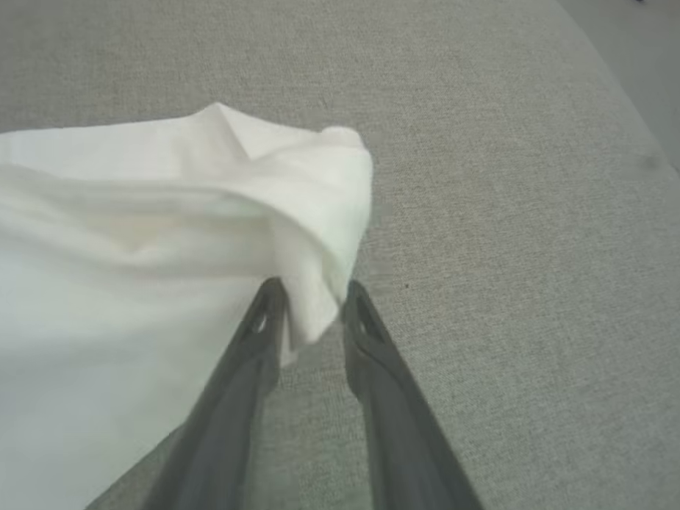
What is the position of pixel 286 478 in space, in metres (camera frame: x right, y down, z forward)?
(-0.019, 0.079, 0.126)

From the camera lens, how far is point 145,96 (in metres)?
0.167

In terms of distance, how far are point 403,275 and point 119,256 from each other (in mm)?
119

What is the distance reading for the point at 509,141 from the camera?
0.220 meters

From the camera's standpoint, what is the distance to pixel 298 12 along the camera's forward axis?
222 millimetres

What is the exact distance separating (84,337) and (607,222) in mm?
262

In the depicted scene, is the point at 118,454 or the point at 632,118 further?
the point at 632,118

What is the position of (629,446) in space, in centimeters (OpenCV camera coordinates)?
(12.8, 8.5, 17.0)

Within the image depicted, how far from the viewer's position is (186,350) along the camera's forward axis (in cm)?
13.2

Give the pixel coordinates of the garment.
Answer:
(49, 286)

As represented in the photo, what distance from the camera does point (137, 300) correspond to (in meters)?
0.132

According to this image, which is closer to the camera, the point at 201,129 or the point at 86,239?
the point at 86,239

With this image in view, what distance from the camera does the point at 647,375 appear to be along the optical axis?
0.186 m

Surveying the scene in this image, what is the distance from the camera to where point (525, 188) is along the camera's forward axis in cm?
20.9

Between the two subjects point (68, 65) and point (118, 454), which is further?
point (68, 65)

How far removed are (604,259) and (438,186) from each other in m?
0.098

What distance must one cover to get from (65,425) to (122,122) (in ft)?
0.424

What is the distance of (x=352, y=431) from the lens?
13.7cm
